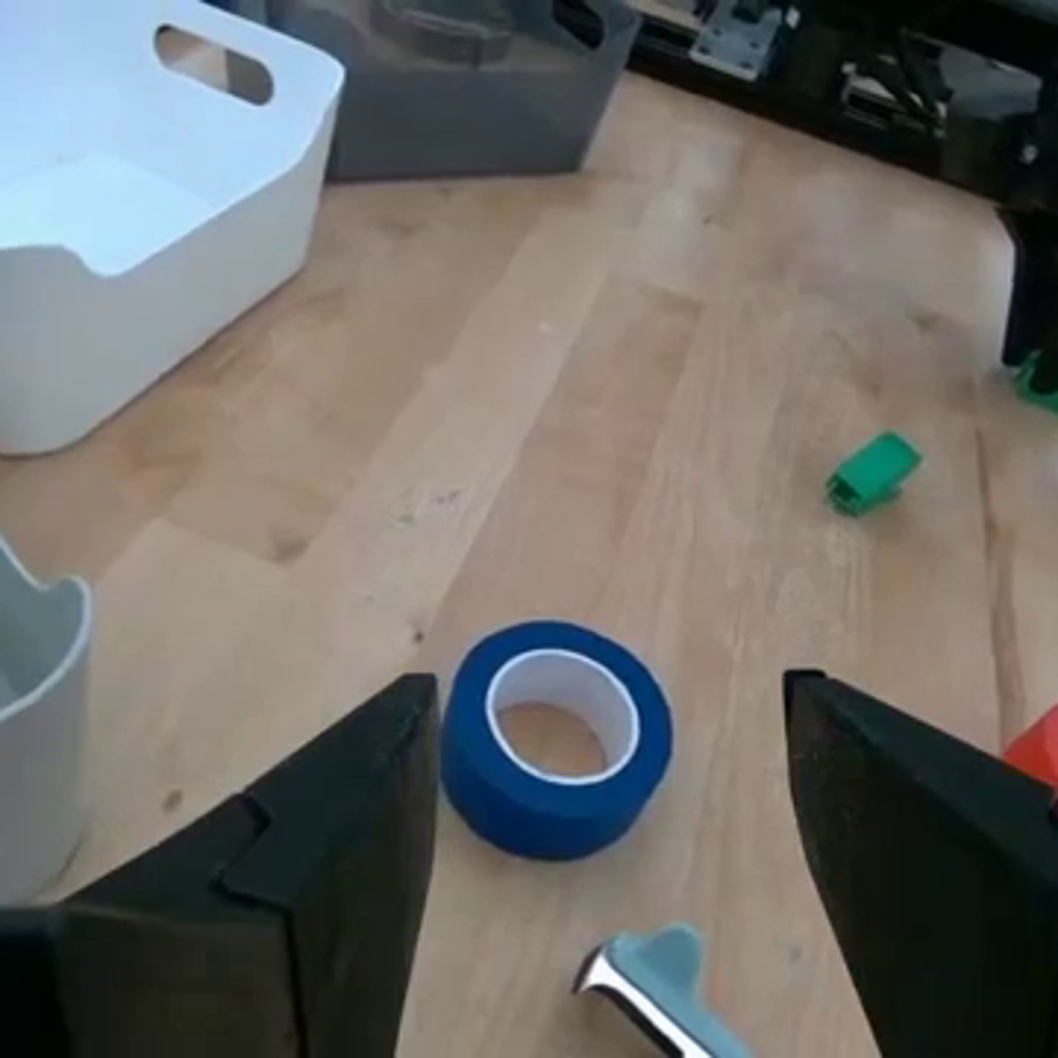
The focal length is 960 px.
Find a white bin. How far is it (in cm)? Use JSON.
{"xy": [51, 201], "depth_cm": 39.7}
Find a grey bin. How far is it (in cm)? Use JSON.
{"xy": [474, 92], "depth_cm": 46.2}
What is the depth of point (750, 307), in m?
0.473
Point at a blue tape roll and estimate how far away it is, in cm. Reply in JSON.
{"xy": [548, 818], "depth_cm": 23.2}
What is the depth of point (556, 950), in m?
0.232
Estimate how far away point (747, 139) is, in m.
0.628
